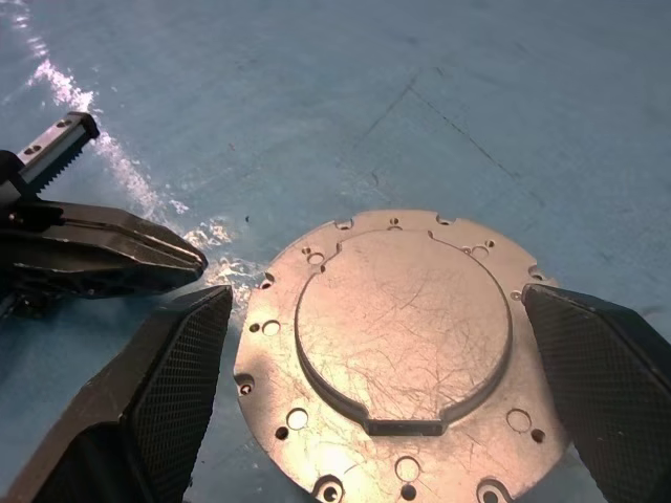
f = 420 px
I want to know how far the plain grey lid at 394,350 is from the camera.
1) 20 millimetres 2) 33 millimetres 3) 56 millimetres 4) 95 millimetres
4

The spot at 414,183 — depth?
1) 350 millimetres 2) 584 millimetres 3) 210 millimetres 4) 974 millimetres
3

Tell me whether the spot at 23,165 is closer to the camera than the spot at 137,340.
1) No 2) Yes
1

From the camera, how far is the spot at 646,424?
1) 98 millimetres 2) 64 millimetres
2

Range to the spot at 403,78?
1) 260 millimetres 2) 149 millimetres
1

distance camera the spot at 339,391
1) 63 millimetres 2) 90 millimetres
2

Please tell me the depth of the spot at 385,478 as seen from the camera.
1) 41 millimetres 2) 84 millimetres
2

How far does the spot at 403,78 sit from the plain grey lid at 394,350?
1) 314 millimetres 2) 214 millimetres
2

